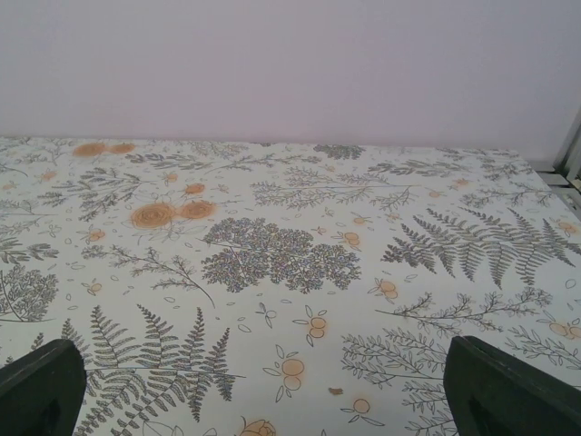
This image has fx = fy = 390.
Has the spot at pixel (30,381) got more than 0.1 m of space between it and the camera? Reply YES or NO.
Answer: NO.
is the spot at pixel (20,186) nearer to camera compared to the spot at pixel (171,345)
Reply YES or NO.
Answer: NO.
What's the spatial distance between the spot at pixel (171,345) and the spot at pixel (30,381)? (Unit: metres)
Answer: 0.173 m.
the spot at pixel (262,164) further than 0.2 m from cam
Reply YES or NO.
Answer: YES.
